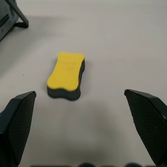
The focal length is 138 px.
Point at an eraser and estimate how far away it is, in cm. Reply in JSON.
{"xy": [65, 74], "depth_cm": 15.2}
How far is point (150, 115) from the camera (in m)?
0.073
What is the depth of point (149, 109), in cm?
7.2
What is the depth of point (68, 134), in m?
0.116
